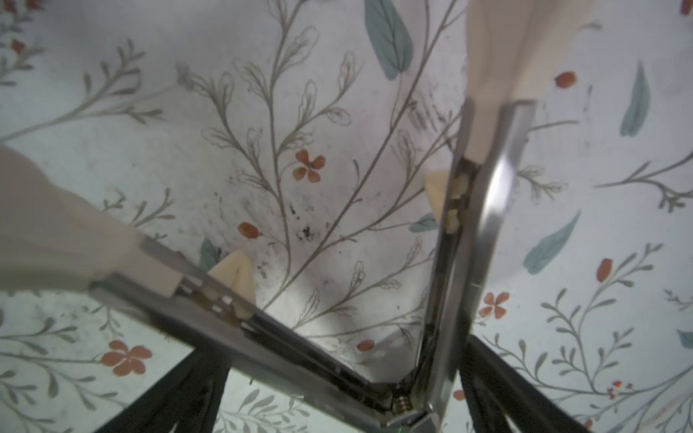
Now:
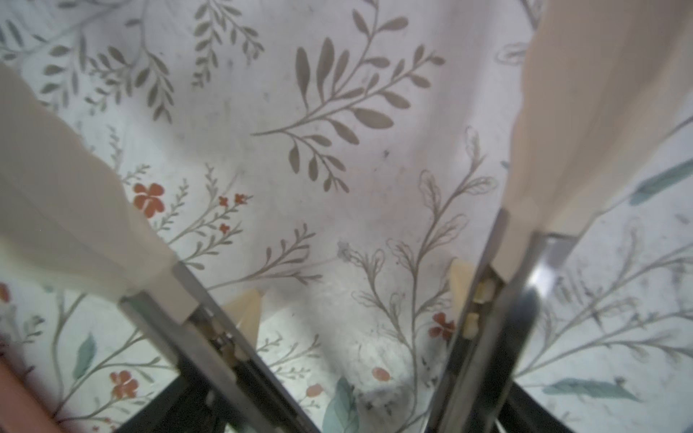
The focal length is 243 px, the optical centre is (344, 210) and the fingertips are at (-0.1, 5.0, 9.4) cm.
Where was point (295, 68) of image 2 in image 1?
out of view
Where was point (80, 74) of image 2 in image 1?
out of view
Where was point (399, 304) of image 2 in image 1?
[258, 142]
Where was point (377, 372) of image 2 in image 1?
[244, 228]
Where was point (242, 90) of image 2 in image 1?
out of view
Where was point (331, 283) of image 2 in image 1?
[175, 120]
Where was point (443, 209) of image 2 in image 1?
[290, 22]
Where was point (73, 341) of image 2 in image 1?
out of view
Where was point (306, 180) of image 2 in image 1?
out of view
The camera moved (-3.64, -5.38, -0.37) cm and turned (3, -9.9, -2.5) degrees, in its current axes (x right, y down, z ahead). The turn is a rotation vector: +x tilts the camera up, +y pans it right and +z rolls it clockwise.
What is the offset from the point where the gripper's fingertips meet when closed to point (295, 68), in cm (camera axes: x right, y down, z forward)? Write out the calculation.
In image 1: out of view, so can't triangulate
Estimated depth: about 8.3 cm
Right of the camera: about -1.7 cm
Down from the camera: about -4.6 cm
Offset = (right, down, depth) - fingertips = (-1.7, -4.6, 8.3) - (-0.1, 5.0, 9.4) = (-1.6, -9.6, -1.1) cm
If I closed now, would that point be between the fingertips? no
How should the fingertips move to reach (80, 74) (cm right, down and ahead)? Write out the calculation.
In image 1: out of view, so can't triangulate
Estimated depth: about 9.1 cm
Right of the camera: about -9.9 cm
Down from the camera: about -4.8 cm
Offset = (right, down, depth) - fingertips = (-9.9, -4.8, 9.1) - (-0.1, 5.0, 9.4) = (-9.8, -9.8, -0.3) cm
If I closed now, would that point be between the fingertips? no
